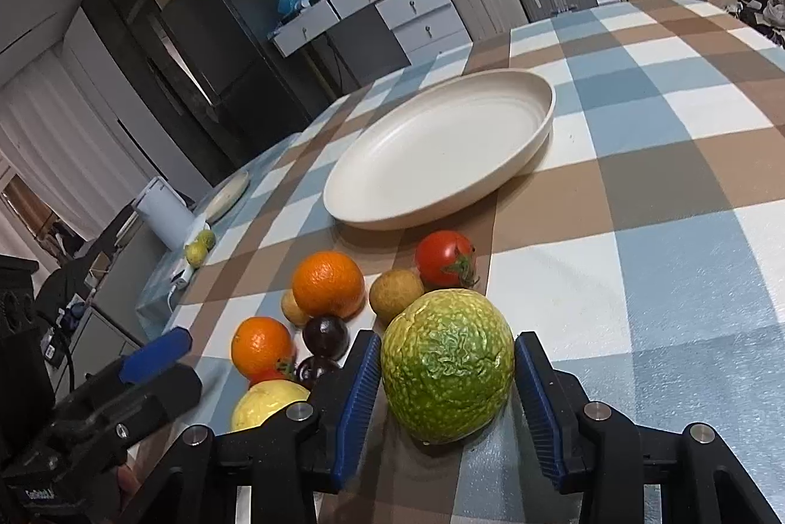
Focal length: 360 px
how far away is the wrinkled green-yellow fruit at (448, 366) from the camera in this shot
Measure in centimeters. Around 9.7 centimeters.
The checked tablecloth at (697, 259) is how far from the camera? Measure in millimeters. Around 133 millimeters.
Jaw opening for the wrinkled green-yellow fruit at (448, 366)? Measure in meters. Around 0.040 meters.
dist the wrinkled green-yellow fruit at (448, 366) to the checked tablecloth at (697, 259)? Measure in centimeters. Around 12.0 centimeters.
